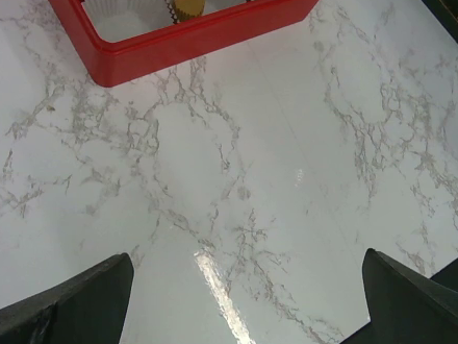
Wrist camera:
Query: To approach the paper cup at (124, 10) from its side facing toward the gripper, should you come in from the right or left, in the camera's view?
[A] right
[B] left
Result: [A]
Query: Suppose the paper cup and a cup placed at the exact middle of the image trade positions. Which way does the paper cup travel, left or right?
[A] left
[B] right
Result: [B]
